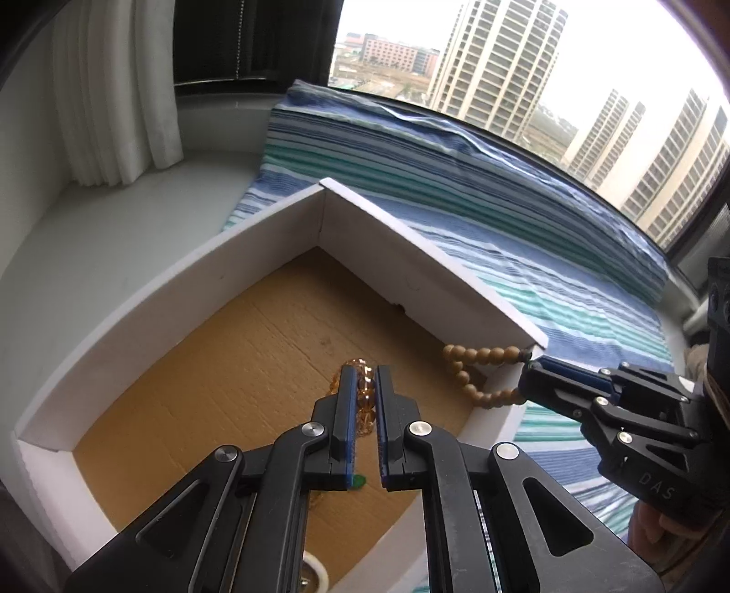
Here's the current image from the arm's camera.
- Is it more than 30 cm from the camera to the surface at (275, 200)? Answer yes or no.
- Yes.
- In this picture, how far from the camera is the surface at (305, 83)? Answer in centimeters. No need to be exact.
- About 42 cm.
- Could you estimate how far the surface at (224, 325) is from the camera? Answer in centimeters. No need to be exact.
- About 29 cm.
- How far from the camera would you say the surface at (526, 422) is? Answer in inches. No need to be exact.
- About 12 in.
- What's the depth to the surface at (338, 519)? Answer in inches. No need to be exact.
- About 8 in.
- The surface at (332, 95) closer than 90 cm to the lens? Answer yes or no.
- Yes.
